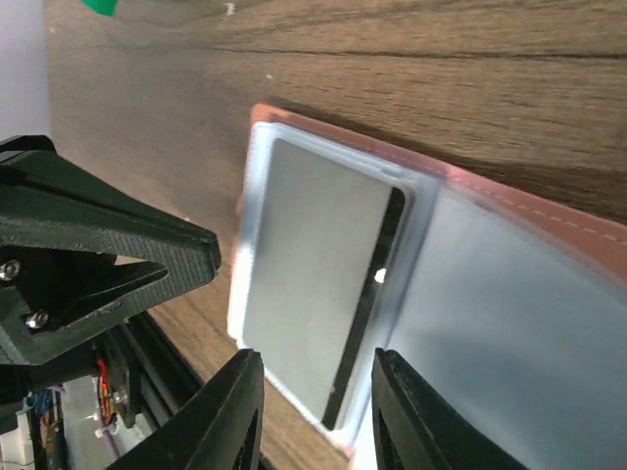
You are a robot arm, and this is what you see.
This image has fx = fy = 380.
Of pixel [68, 150] and pixel [135, 406], which sits deeper in the scene? pixel [68, 150]
Need to know if pixel [211, 353] is further from the camera than pixel [379, 261]. (Y/N) Y
Please give distance of pixel [442, 92] from pixel [22, 179]. (in m) Digits only. 0.135
